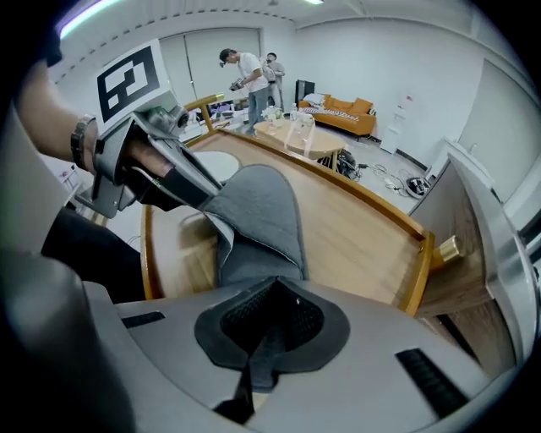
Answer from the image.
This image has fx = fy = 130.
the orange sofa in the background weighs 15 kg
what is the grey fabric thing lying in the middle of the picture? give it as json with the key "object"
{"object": "oven mitt"}
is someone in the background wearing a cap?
yes, a dark one
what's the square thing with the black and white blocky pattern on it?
a fiducial marker tag
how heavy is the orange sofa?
15 kg
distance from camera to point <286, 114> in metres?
3.24 m.
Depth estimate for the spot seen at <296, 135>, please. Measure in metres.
0.87 m.
